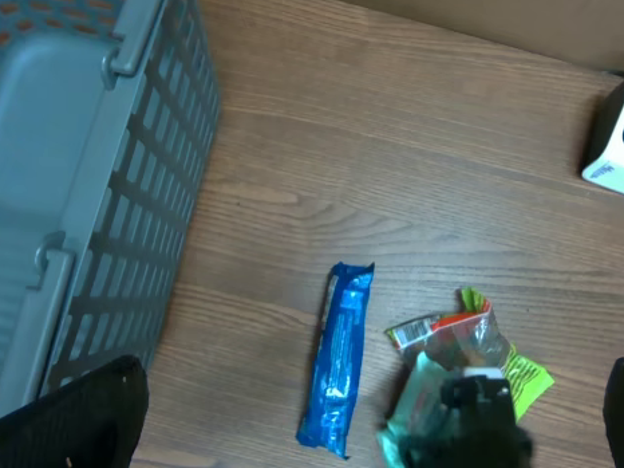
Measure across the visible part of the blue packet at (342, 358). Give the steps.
Physical size ≈ 4.3 cm
Edge pixels: (318, 354), (360, 361)
Size in the image = √((360 − 318)² + (361 − 354)²) = 43 px
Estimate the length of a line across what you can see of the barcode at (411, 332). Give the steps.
Physical size ≈ 3.8 cm
Edge pixels: (397, 338), (430, 325)
Size in the image = √((430 − 397)² + (338 − 325)²) = 35 px
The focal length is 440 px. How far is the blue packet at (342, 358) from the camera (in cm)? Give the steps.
Distance from the camera = focal length × physical size ÷ size in the image = 440 × 4.3 ÷ 43 = 44.0 cm
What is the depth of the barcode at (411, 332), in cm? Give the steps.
Distance from the camera = focal length × physical size ÷ size in the image = 440 × 3.8 ÷ 35 = 47.8 cm
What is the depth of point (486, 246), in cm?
50.4
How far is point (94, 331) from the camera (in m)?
0.263
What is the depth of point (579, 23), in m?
0.502
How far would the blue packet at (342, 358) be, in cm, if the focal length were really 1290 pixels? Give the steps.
Distance from the camera = focal length × physical size ÷ size in the image = 1290 × 4.3 ÷ 43 = 129.0 cm
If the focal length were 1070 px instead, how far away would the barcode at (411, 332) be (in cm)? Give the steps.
Distance from the camera = focal length × physical size ÷ size in the image = 1070 × 3.8 ÷ 35 = 116.2 cm
